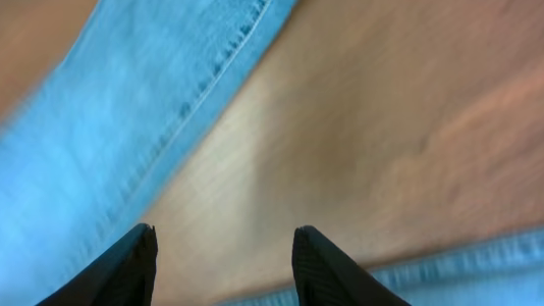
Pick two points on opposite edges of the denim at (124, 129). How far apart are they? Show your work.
True size: about 17.5 cm
Opposite edges: (56, 68), (172, 171)
Size in the image = sqrt((172 - 56)^2 + (171 - 68)^2) = 155 px
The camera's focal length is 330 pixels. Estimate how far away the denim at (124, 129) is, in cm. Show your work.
Depth = focal length * true size / size in the image = 330 * 17.5 / 155 = 37.3 cm
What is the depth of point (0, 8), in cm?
35.0
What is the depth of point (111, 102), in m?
0.358
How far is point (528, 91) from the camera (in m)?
0.308
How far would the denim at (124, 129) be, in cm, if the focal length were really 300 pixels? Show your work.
Depth = focal length * true size / size in the image = 300 * 17.5 / 155 = 33.9 cm
